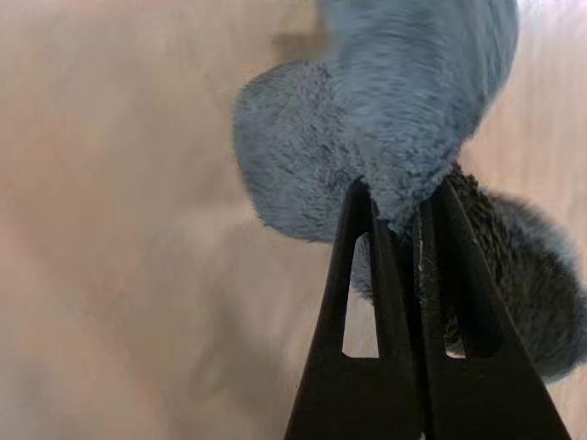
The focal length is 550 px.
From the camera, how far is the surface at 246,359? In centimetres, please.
Approx. 37.5 cm.
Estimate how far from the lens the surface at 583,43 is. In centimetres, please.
Approx. 26.1 cm.
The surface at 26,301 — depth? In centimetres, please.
Approx. 36.3 cm.
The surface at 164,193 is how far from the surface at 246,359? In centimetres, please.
Approx. 12.9 cm.
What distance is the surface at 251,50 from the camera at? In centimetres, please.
Approx. 27.5 cm.
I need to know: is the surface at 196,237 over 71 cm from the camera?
No.
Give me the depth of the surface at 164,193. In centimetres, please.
Approx. 31.8 cm.
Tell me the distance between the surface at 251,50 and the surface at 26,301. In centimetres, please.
Approx. 21.8 cm.
